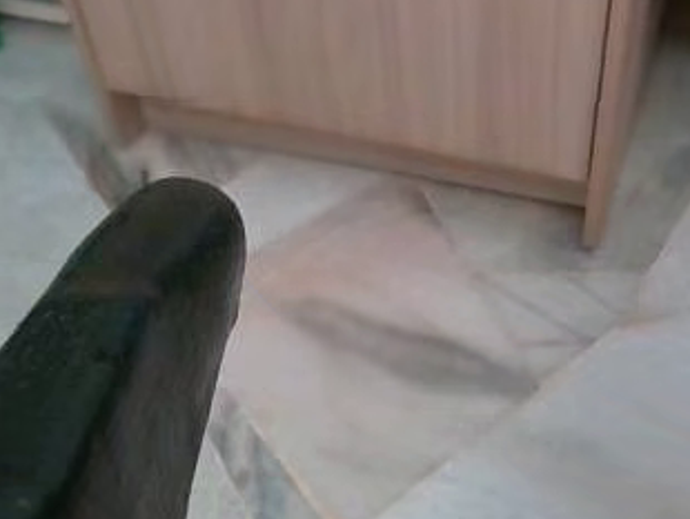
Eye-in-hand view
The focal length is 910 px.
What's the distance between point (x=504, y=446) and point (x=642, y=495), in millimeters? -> About 121mm apart.
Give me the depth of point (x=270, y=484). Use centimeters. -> Around 77.6cm.
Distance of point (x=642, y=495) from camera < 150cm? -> Yes.
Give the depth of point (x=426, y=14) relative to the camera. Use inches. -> 31.5in, roughly.
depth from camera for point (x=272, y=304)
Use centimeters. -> Approximately 91.3cm.
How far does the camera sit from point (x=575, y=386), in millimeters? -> Close to 812mm.
